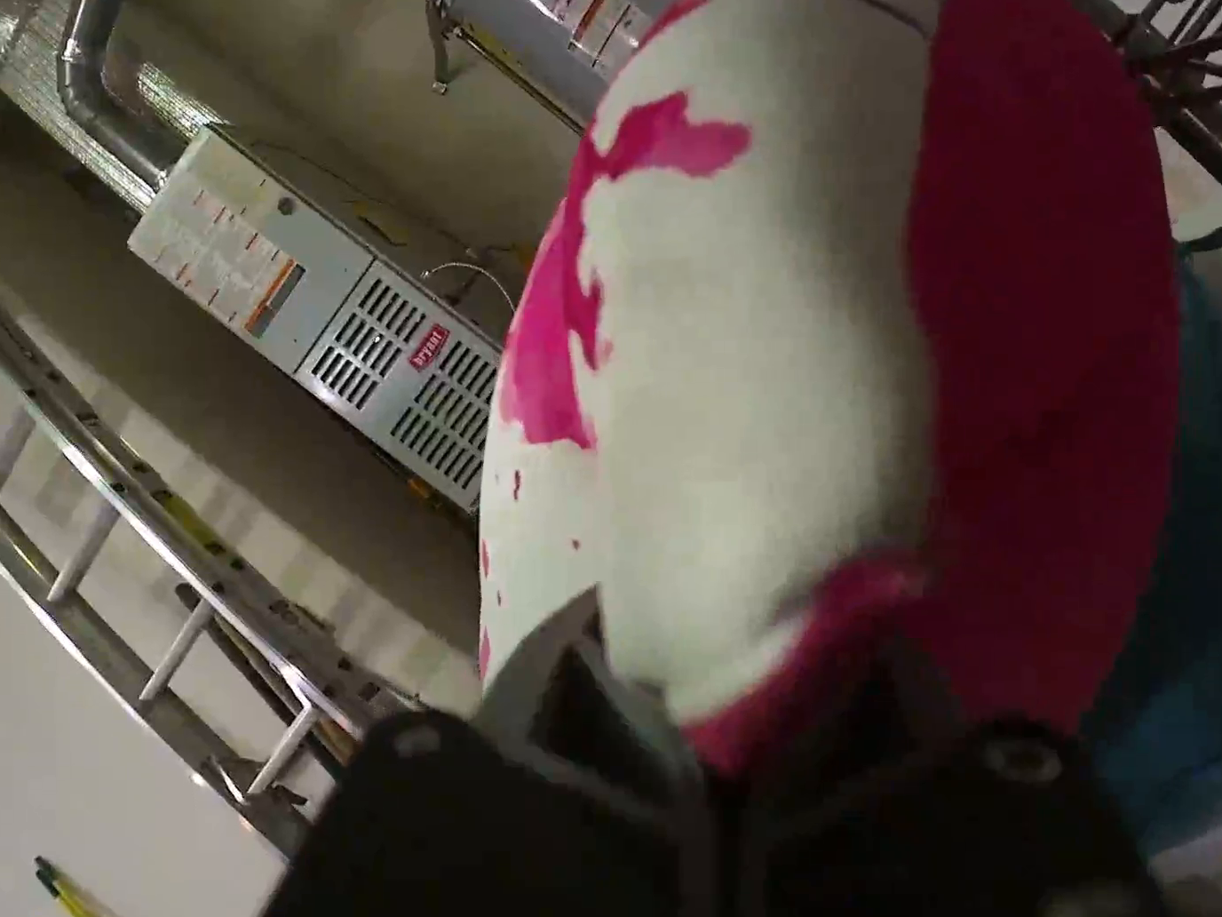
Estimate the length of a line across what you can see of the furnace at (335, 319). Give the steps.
Actual size ≈ 36.7 cm
Endpoints: (289, 377), (389, 255)
Size in pixels = √((389 − 289)² + (377 − 255)²) = 158 px
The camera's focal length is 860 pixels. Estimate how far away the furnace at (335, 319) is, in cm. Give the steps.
Distance from the camera = focal length × actual size / size in pixels = 860 × 36.7 / 158 = 199.8 cm
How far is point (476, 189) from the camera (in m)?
2.588
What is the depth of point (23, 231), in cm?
208.4
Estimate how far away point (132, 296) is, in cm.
221.6
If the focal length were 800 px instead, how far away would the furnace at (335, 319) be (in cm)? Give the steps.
Distance from the camera = focal length × actual size / size in pixels = 800 × 36.7 / 158 = 185.8 cm
